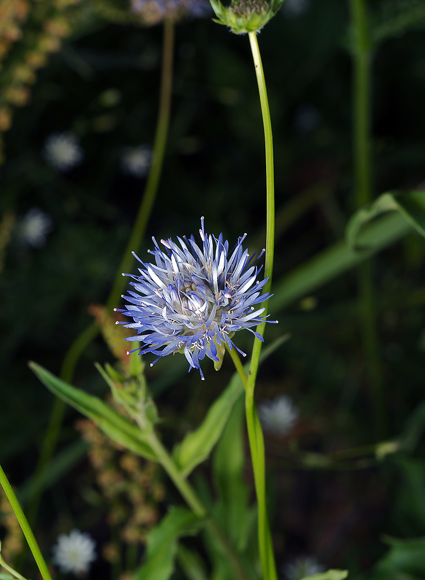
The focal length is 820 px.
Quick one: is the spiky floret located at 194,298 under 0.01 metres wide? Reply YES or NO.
NO

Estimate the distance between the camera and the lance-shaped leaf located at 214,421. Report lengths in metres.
0.138 metres

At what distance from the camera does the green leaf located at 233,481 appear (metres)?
0.163 metres

